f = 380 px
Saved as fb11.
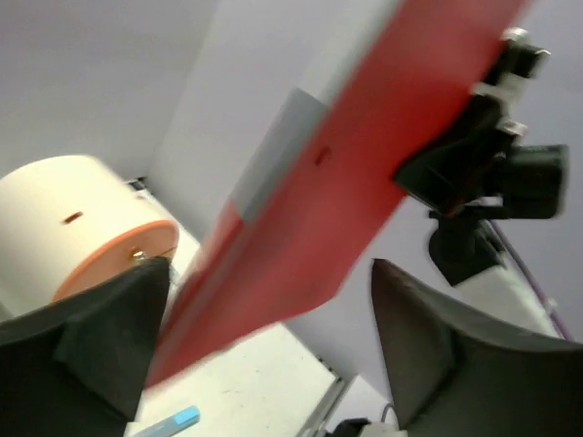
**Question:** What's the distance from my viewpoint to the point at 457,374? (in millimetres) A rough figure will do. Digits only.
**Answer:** 74

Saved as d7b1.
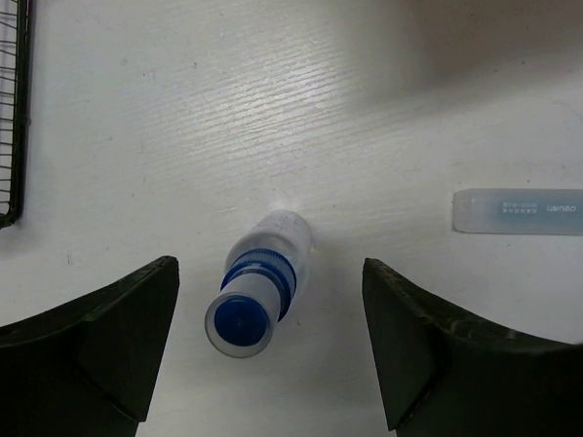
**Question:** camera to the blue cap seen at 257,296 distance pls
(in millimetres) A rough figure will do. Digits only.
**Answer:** 95

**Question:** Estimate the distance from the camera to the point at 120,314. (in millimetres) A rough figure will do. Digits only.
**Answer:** 98

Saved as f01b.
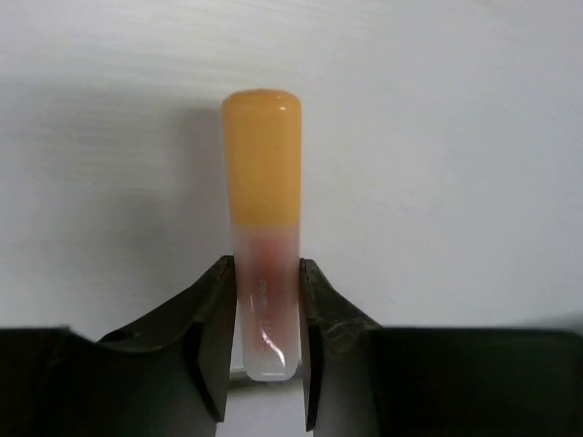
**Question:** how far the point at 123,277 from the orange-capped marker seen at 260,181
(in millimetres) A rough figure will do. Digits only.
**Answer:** 104

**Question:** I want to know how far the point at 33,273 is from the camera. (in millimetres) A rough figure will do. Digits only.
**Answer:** 168

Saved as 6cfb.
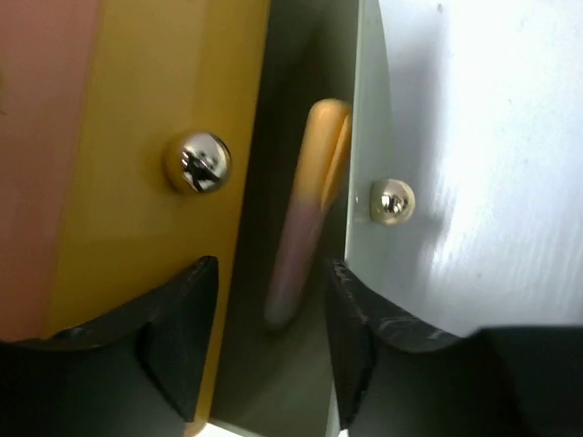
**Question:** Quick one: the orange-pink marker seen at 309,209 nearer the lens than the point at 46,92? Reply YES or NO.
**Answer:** NO

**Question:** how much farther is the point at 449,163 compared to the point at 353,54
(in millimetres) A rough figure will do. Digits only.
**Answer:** 58

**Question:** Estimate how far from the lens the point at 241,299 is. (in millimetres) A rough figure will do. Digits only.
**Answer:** 170

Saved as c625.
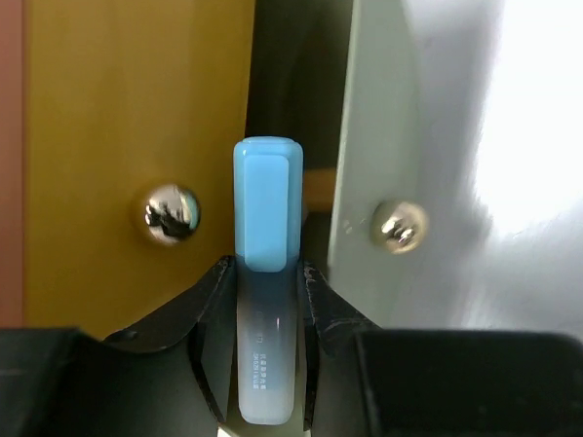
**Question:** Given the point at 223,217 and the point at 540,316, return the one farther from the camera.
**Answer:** point at 540,316

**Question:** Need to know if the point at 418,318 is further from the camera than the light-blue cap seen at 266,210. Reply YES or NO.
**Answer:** YES

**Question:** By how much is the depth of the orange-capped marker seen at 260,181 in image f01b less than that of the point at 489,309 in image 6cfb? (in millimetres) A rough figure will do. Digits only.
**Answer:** 87

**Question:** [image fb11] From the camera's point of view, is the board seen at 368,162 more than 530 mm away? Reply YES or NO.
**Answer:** NO

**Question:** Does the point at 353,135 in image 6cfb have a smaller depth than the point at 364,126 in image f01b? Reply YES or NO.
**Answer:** YES

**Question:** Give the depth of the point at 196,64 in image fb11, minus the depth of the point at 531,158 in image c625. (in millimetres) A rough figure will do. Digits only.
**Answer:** 726

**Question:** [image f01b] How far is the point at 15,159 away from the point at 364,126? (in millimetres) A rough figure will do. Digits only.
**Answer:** 151

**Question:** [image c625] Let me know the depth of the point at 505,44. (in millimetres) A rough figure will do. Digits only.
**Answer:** 179

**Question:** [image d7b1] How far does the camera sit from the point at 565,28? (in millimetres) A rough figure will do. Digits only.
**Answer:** 200

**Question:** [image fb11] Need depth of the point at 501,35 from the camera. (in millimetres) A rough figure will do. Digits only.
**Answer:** 298

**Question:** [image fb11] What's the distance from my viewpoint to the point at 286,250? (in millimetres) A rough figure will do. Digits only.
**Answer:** 213

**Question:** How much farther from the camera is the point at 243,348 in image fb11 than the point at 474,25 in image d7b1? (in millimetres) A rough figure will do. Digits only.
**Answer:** 562

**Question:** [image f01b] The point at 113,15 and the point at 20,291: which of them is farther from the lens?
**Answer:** point at 20,291

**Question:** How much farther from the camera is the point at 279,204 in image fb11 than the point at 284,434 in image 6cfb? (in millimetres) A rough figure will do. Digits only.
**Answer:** 23

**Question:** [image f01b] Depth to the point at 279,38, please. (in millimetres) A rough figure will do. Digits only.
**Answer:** 159

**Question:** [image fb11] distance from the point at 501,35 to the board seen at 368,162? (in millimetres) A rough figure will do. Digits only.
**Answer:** 172

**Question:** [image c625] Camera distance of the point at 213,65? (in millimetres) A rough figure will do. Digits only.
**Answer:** 133

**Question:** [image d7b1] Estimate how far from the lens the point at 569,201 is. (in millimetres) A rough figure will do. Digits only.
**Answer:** 198

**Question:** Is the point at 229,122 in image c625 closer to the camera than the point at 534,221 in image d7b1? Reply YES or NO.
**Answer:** YES

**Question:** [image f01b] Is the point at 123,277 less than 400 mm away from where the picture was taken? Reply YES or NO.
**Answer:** YES

